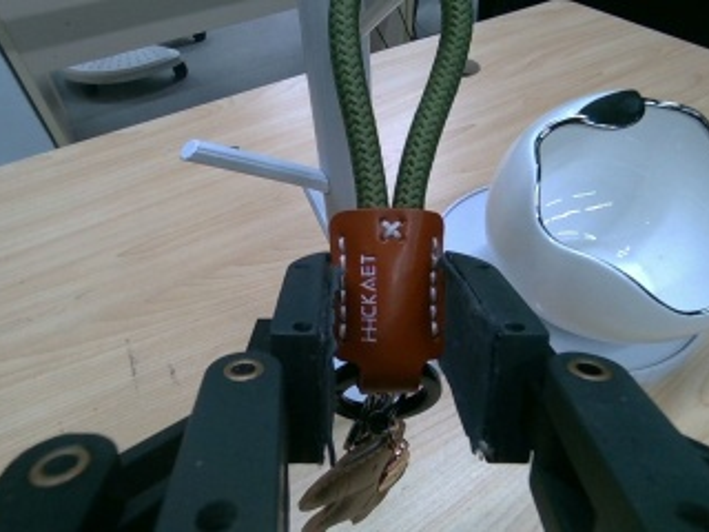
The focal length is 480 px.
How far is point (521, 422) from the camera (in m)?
0.079
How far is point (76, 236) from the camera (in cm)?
36.2
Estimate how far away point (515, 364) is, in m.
0.076
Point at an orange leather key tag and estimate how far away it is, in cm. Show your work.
Position in the image: (386, 240)
Endpoints: (386, 209), (386, 391)
Span in pixels = 391 - 209 = 182 px
Actual span ≈ 3.6 cm
Distance = focal length * actual span / span in pixels = 480 * 3.6 / 182 = 9.5 cm
